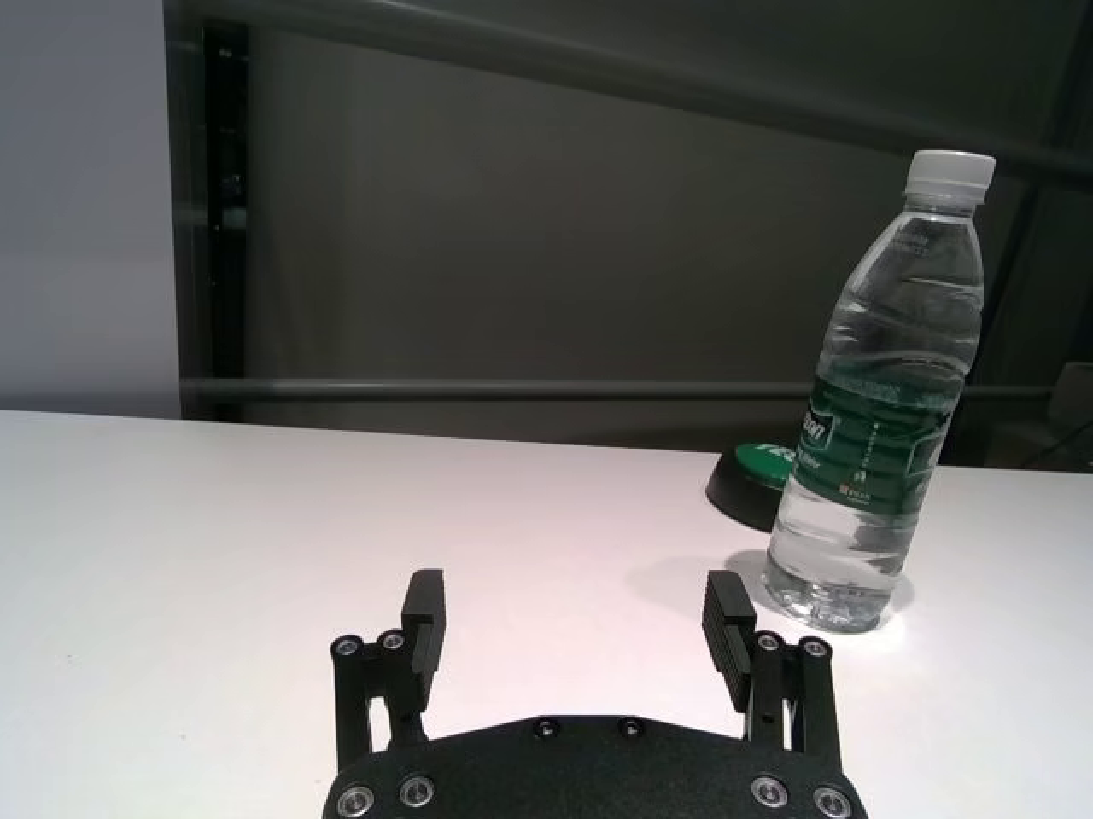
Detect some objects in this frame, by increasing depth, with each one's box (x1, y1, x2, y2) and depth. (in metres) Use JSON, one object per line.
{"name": "clear plastic water bottle", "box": [763, 150, 994, 633], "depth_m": 0.280}
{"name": "green and black button", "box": [705, 442, 794, 532], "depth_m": 0.414}

